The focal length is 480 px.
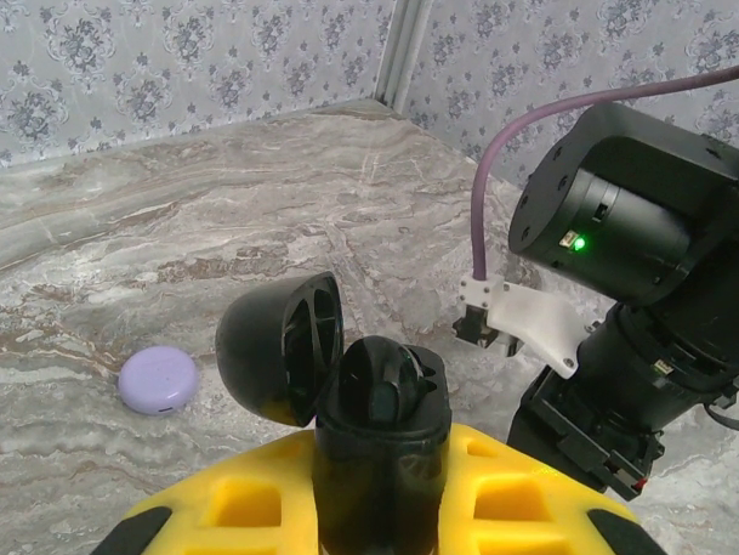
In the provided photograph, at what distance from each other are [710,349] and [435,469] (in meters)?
0.194

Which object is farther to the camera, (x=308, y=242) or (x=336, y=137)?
(x=336, y=137)

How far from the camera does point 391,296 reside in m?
0.450

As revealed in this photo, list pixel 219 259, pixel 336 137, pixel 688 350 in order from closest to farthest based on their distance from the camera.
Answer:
pixel 688 350, pixel 219 259, pixel 336 137

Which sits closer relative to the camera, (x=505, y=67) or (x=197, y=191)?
(x=197, y=191)

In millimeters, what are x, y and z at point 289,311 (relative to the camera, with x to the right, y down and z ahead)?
(-12, 5, 69)

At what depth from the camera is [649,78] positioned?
1.923ft

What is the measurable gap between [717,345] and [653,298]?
38mm

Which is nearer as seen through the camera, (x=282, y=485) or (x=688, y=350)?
(x=282, y=485)

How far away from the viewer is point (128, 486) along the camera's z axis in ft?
0.911

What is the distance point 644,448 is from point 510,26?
632 mm

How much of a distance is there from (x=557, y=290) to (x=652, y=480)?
21.0cm

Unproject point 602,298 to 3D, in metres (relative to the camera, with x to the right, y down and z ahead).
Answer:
(0.259, 0.023, 0.527)

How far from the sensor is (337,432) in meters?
0.063

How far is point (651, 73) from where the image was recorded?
0.584 meters

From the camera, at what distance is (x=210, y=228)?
46.1 cm

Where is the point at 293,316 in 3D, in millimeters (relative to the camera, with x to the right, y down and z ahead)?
(-12, 6, 74)

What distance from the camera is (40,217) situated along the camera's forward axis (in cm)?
42.1

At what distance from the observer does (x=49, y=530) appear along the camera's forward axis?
0.253 meters

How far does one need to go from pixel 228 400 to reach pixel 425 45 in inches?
26.60

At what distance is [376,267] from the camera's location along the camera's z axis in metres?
0.476

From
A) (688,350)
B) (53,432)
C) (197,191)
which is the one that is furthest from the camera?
(197,191)

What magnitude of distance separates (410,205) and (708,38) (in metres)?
0.384
